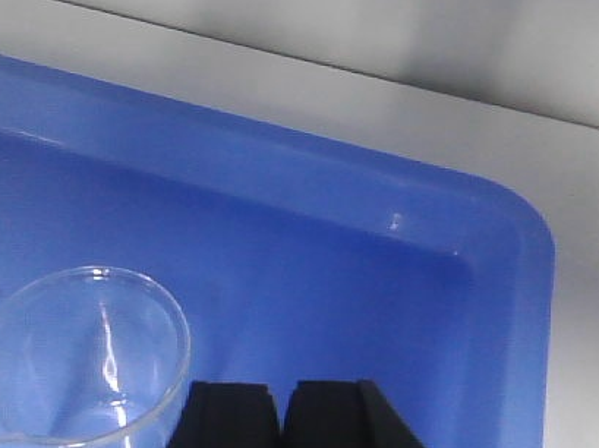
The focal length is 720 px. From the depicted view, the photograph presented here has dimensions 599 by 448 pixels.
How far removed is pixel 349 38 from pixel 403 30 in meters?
0.032

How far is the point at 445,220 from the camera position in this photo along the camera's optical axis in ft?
1.114

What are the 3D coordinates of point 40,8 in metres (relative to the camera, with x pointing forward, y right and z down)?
(0.462, -0.165, -0.137)

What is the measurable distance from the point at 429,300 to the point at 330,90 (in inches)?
6.11

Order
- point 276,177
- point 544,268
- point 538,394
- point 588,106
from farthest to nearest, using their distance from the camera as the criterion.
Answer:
point 588,106, point 276,177, point 544,268, point 538,394

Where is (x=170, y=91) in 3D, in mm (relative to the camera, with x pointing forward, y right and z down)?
(408, -73, -75)

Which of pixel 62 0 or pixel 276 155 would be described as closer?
pixel 276 155

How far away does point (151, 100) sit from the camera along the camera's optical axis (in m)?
0.359

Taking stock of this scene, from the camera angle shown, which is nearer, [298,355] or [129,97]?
[298,355]

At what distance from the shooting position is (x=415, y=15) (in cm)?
40.7

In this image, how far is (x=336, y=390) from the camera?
4.11 inches

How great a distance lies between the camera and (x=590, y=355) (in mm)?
319

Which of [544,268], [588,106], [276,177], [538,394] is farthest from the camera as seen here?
[588,106]

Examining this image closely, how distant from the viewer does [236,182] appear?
1.168 ft

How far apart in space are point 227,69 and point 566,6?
0.187 meters

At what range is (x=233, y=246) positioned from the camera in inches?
13.28

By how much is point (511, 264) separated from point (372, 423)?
9.12 inches

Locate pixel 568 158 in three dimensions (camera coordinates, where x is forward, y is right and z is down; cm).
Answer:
(41.1, 15.0, -3.6)

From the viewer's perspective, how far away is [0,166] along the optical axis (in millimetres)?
360

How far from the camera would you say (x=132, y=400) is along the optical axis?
0.283 metres

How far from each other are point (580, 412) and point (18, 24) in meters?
0.382

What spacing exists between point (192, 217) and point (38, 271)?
0.244ft
